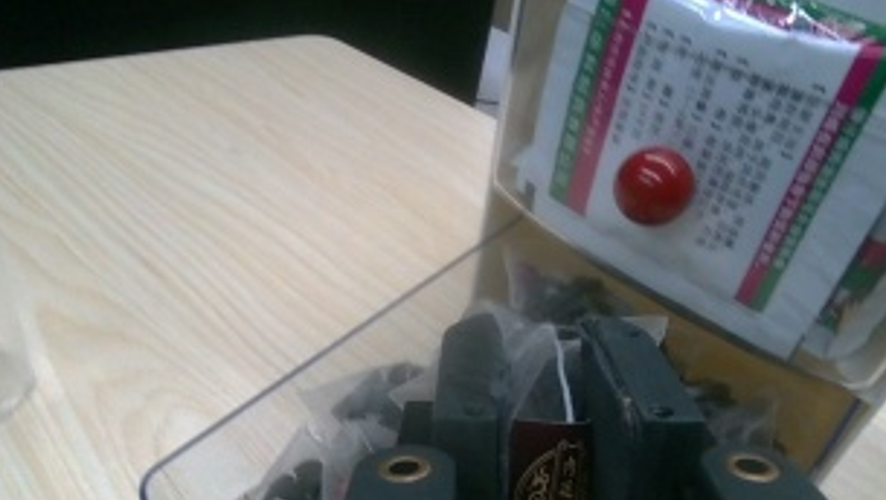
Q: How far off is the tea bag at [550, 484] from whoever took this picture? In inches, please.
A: I'd say 4 in.
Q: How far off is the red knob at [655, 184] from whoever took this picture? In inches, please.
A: I'd say 5 in.
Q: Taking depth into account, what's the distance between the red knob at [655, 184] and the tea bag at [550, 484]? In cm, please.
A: Close to 7 cm.
